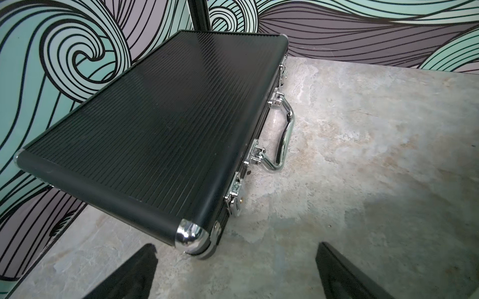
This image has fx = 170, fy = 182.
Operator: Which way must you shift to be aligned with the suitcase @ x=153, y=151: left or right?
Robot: left
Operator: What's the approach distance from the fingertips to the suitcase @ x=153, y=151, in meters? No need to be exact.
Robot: 0.07
